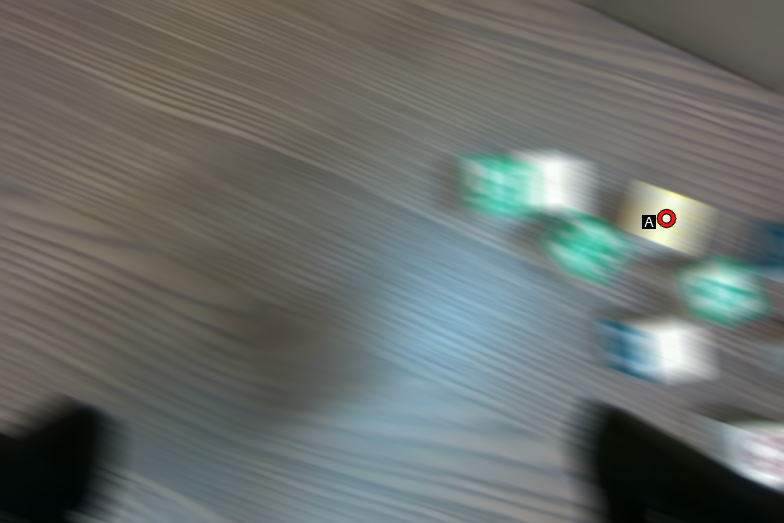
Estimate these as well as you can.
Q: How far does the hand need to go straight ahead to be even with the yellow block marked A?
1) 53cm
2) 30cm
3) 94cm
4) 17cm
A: 4) 17cm
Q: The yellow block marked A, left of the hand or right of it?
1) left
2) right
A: 2) right
